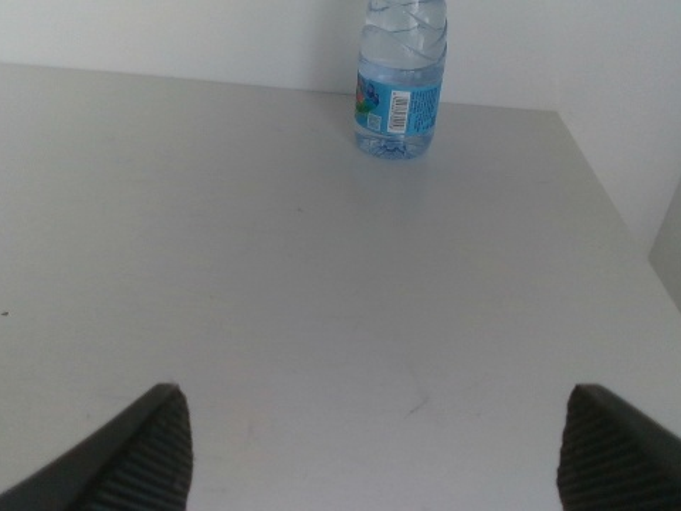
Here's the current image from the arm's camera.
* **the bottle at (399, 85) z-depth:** 0.478 meters
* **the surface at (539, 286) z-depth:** 0.405 meters
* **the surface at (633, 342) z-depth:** 0.367 meters
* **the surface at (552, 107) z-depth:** 0.637 meters
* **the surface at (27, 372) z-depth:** 0.314 meters
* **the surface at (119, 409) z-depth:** 0.301 meters
